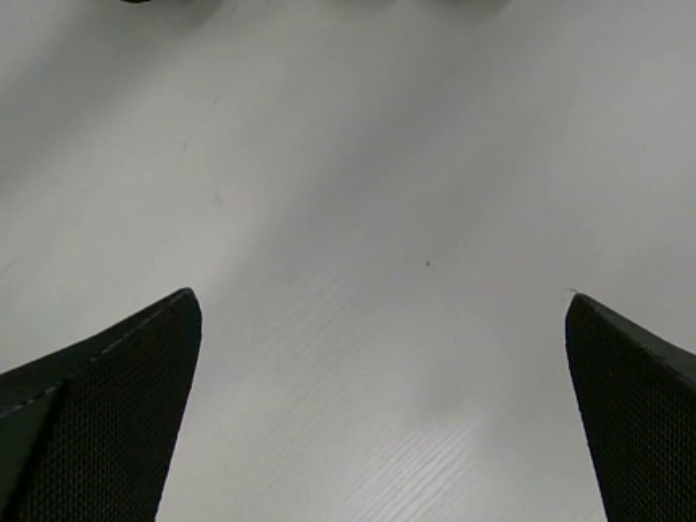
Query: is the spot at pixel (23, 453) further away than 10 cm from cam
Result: No.
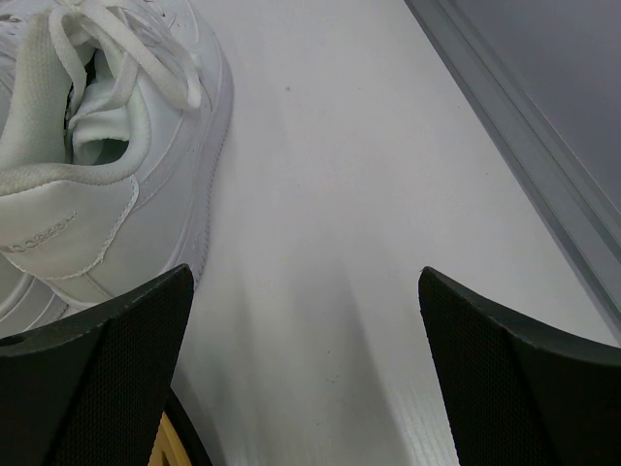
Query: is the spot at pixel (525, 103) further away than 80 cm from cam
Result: No.
